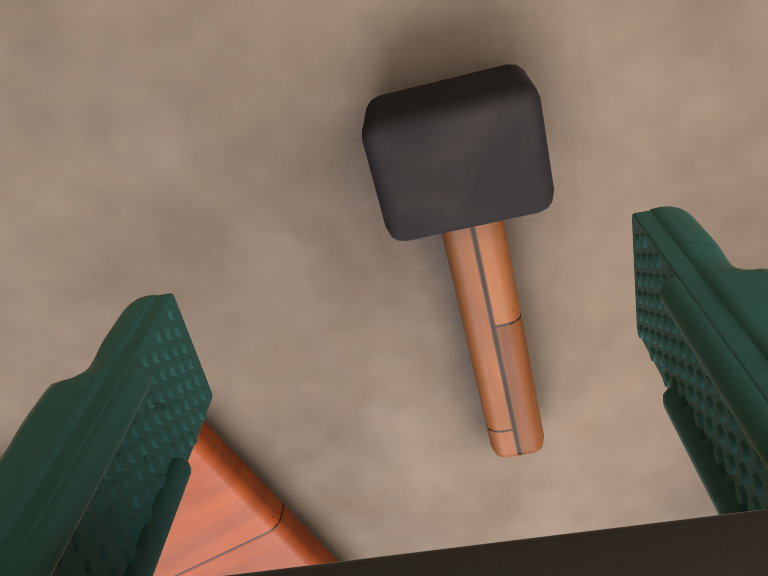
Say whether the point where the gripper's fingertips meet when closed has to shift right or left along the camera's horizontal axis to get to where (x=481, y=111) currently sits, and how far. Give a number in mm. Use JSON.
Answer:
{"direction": "right", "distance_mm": 33}

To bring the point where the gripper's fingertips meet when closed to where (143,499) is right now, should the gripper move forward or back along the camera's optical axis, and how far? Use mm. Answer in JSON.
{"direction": "back", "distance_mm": 30}

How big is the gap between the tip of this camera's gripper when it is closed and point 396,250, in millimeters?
220

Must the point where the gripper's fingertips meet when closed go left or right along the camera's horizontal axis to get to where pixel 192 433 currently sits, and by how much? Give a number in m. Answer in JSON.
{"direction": "left", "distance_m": 0.044}

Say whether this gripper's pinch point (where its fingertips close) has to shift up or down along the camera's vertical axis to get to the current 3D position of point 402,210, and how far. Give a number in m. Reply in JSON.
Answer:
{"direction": "up", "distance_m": 0.037}

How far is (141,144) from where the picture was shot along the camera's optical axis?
0.348 metres

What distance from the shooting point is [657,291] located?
13.1 cm

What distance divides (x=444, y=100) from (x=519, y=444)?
0.201 m

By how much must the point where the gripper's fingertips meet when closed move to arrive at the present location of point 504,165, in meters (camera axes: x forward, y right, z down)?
(0.133, 0.043, -0.053)

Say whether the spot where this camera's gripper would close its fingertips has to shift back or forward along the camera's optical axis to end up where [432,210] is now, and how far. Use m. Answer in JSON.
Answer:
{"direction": "forward", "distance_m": 0.143}

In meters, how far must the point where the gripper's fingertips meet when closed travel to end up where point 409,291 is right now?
0.230

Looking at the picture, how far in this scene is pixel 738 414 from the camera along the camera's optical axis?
0.091 metres

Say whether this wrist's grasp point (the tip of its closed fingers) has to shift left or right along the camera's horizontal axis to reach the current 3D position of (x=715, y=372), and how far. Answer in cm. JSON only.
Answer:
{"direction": "right", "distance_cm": 4.0}

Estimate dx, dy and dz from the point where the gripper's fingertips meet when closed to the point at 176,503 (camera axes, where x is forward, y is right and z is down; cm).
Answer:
(-2.2, -4.2, 3.4)

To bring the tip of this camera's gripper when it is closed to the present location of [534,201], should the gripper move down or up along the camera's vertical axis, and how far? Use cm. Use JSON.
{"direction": "up", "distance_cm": 4.0}

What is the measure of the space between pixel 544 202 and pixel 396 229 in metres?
0.062

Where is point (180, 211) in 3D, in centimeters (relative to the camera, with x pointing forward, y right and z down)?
(36.4, -10.3, -3.9)

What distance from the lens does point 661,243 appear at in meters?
0.128

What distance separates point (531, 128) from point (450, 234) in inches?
2.89

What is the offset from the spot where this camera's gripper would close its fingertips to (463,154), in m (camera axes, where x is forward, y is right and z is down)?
(0.131, 0.027, -0.058)
